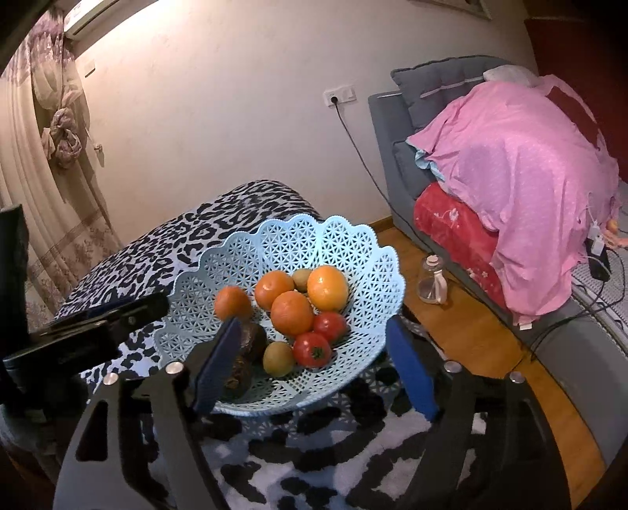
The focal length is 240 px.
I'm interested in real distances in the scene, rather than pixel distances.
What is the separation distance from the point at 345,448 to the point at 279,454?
4.3 cm

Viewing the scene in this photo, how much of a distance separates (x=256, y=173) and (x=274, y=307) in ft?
3.862

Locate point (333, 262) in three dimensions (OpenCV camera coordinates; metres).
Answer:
(0.024, 0.005, 0.256)

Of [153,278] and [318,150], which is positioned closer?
[153,278]

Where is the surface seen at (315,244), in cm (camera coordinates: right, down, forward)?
(0.5, -1.5, 26.9)

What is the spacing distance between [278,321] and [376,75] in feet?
4.912

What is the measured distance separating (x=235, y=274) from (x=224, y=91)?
1185 millimetres

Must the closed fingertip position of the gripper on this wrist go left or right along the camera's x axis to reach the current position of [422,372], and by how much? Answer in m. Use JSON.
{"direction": "right", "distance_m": 0.038}

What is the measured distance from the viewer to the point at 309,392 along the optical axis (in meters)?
0.139

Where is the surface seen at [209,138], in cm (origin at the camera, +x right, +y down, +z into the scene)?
(-53.4, -62.5, 108.1)

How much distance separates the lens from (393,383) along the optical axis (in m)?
0.146

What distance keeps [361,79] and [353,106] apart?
0.620ft

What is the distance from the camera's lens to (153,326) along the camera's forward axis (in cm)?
26.9

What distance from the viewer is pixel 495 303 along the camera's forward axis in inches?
31.03

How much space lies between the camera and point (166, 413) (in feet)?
0.158

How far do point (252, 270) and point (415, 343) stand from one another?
220mm

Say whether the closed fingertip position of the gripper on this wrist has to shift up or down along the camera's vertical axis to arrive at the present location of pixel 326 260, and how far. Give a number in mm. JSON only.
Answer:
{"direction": "up", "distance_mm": 33}

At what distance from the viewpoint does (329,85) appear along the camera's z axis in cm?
108.2

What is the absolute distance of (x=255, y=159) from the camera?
47.00 inches

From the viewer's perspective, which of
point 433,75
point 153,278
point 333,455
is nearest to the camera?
point 333,455

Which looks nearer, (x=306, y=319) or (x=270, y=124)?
(x=306, y=319)

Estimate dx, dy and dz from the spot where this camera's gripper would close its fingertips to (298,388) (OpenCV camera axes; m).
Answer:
(-0.010, 0.056, 0.024)

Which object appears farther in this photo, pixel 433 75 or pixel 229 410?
pixel 433 75

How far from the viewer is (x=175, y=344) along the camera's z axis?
0.175 meters

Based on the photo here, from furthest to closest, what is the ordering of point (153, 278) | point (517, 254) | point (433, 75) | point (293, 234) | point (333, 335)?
1. point (433, 75)
2. point (517, 254)
3. point (153, 278)
4. point (293, 234)
5. point (333, 335)

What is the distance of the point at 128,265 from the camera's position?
0.463 m

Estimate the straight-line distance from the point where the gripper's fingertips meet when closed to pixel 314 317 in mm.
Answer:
65
